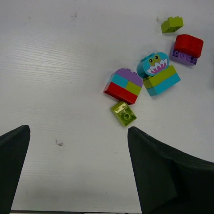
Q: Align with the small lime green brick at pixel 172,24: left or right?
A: right
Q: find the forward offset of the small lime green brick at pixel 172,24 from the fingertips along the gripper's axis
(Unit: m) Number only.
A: 0.291
